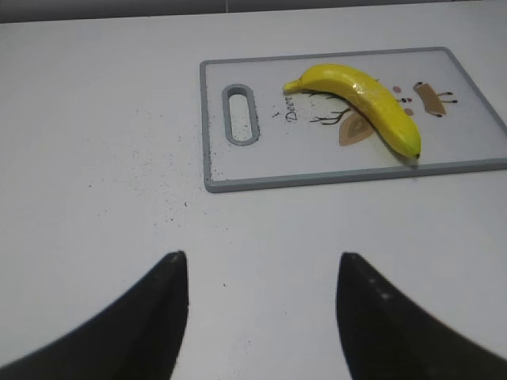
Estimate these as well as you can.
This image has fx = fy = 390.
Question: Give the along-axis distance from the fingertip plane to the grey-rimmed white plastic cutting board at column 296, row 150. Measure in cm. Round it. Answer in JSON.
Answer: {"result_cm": 34}

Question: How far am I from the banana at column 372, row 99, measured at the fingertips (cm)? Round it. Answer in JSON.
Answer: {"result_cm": 39}

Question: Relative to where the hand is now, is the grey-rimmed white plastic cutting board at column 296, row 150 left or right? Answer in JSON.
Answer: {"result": "right"}

